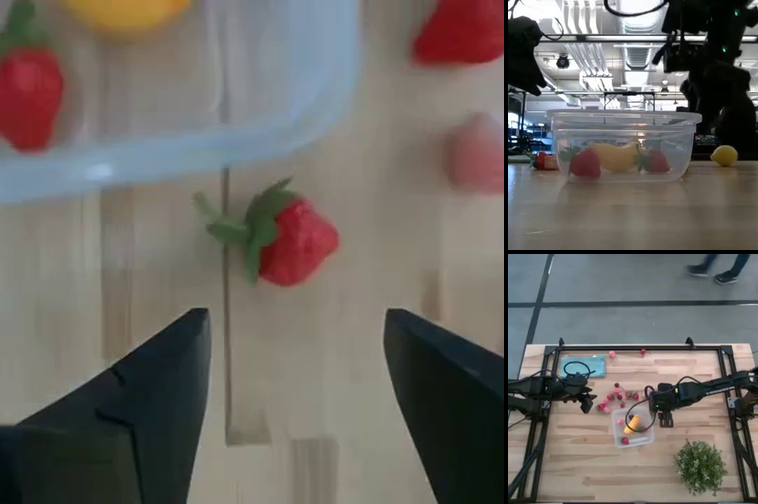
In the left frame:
[request] How much more forward travel do the fingers need to be level with the loose strawberry at (297, 241)?
[reply] 5.1 centimetres ahead.
[request] Please give the horizontal and the vertical move that line up the jaws with the loose strawberry at (297, 241).
[reply] Just 0.0 centimetres to the left and 0.5 centimetres up.
